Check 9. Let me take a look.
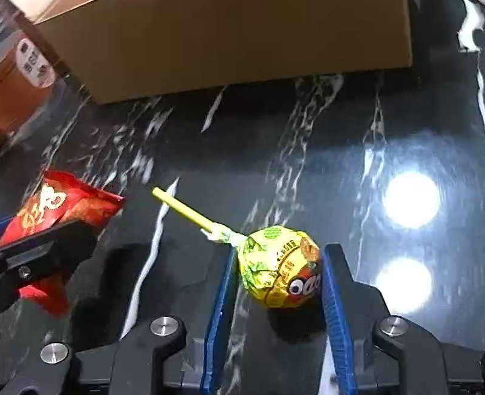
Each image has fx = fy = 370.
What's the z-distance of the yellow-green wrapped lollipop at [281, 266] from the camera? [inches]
approx. 4.2 inches
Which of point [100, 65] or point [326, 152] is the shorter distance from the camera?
point [326, 152]
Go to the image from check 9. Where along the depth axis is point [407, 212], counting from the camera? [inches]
approx. 5.4 inches
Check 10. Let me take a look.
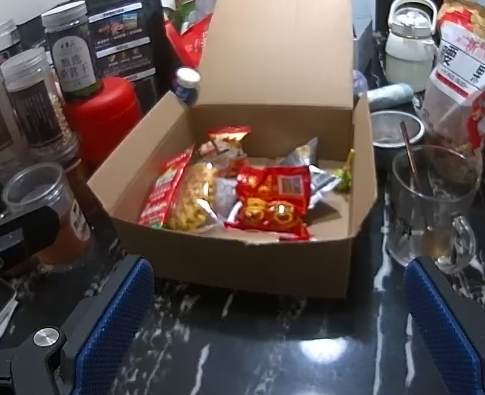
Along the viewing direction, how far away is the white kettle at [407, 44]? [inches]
approx. 23.7 inches
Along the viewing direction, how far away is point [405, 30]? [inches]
approx. 23.4 inches
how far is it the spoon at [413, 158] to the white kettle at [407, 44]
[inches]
approx. 14.7 inches
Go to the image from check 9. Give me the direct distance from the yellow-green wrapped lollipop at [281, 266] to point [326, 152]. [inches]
approx. 3.1 inches
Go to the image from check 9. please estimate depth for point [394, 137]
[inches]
approx. 6.2 inches
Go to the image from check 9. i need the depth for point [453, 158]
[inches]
approx. 5.5 inches
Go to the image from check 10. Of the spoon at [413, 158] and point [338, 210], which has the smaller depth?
the spoon at [413, 158]
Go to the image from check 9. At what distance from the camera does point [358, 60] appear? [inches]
approx. 7.0 inches
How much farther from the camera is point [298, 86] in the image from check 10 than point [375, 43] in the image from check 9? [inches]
12.8 inches
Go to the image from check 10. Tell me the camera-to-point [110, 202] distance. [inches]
approx. 14.3 inches
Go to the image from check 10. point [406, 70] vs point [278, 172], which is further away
point [406, 70]
